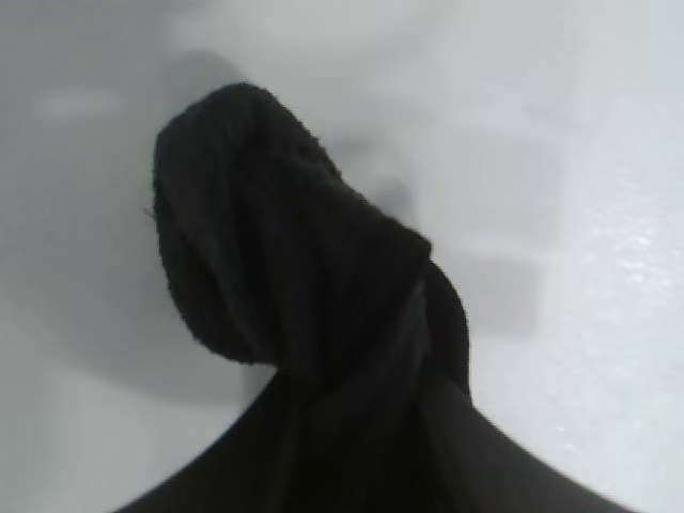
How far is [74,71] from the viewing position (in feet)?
0.446

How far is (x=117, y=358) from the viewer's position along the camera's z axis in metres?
0.150

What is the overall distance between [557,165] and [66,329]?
13.6cm

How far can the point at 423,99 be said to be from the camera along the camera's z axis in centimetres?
13.7

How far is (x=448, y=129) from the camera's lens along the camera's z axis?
13.9 centimetres

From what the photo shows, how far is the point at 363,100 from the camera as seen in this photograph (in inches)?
5.34

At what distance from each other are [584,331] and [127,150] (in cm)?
12.7

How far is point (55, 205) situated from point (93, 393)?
0.052 m

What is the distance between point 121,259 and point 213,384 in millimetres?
42

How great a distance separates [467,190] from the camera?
0.463 ft

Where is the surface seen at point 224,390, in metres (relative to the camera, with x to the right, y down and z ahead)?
(-0.033, 0.040, 0.151)

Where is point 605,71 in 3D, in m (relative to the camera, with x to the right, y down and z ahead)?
(0.063, -0.042, 0.133)

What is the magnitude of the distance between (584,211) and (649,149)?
0.021m

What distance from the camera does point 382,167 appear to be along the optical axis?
139 millimetres

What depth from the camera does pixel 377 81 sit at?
5.32 inches

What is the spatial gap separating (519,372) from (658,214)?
2.10 inches

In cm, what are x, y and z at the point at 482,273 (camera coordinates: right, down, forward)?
(3.6, 0.7, 14.4)

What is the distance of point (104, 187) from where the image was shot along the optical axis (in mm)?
141
